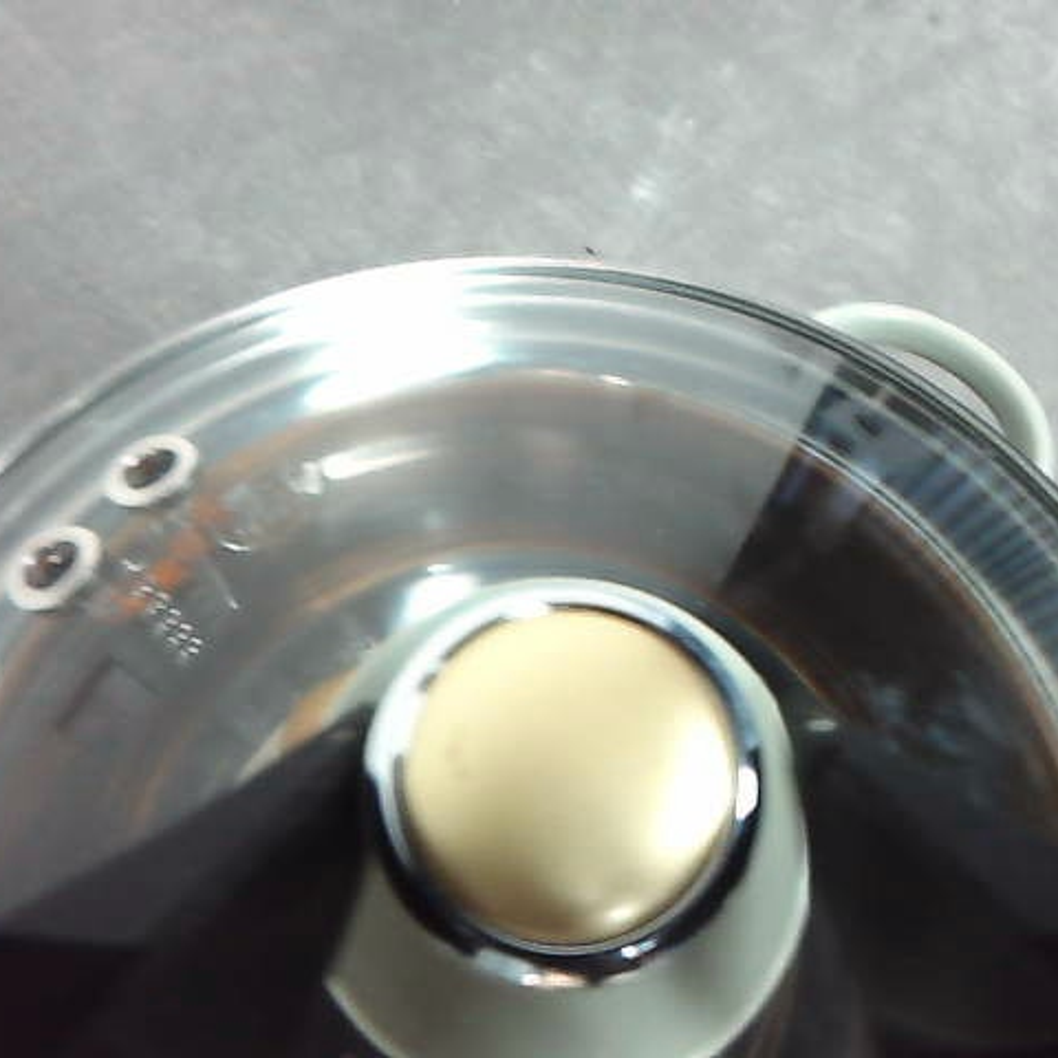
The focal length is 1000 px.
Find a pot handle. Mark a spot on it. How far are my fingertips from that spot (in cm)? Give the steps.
Where the fingertips would meet: pixel (584, 732), depth ≈ 13.3 cm
Pot handle: pixel (904, 329), depth ≈ 24.6 cm
Forward = object depth - fingertip depth = 24.6 - 13.3 = 11.3 cm
Right of the fingertips ≈ 7.8 cm
Down from the fingertips ≈ -7.6 cm
Total distance = √(forward² + right² + down²) = √(11.3² + 7.8² + (-7.6)²) = 15.7 cm
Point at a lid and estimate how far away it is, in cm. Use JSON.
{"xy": [150, 600], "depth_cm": 20.0}
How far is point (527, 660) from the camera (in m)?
0.115
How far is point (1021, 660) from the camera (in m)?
0.204
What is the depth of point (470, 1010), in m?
0.114
